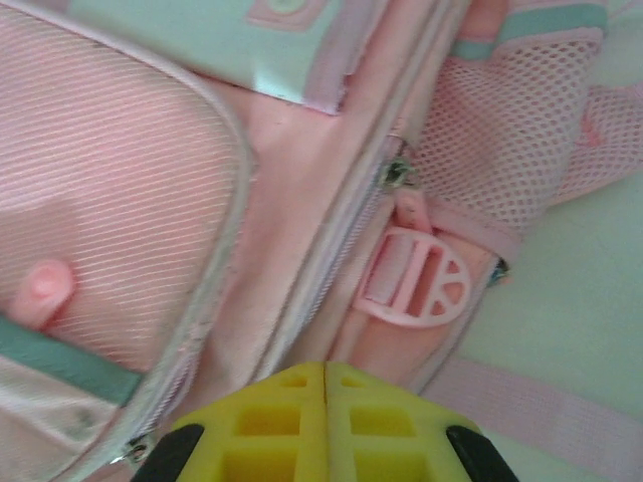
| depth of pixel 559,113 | 13.7 centimetres |
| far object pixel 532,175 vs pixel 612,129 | pixel 612,129 |
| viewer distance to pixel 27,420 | 10.9 centimetres |
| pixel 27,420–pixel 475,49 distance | 19.6 centimetres |
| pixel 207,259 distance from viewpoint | 11.8 centimetres |
